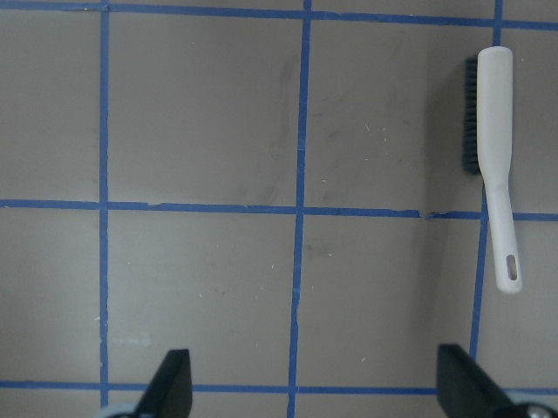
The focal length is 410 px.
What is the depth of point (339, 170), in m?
0.503
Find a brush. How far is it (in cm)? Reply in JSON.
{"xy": [489, 71], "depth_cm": 44.5}
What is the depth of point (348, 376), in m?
0.531
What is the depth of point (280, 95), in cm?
49.2
